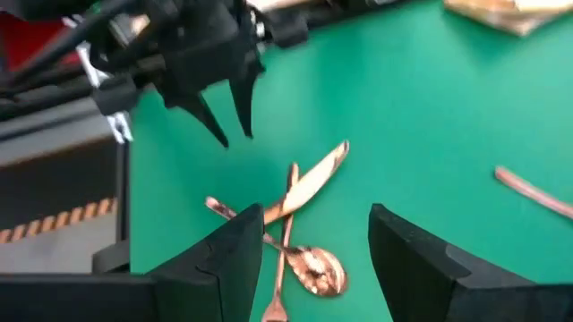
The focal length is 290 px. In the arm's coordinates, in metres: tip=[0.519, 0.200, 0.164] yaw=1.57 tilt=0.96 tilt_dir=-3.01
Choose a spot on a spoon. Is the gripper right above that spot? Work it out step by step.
Spoon: at (319, 271)
Going straight down, the gripper lands at: (336, 290)
Error right in the picture ≈ -0.013 m
Error up in the picture ≈ 0.014 m
Picture right, in the arm's axes = (cos(yaw), sin(yaw)) = (cos(1.57), sin(1.57)) = (0.001, 1.000)
Picture up, in the arm's axes = (-sin(yaw), cos(yaw)) = (-1.000, 0.001)
Move = error right · picture right + error up · picture up = -0.013 · (0.001, 1.000) + 0.014 · (-1.000, 0.001) = (-0.014, -0.013) m
Goal = tip + move = (0.519, 0.200) + (-0.014, -0.013) = (0.505, 0.187) m
Length of the move = √((-0.014)² + (-0.013)²) = 0.019 m
Lined up (within 0.02 m)? 0.019 < 0.02, so yes
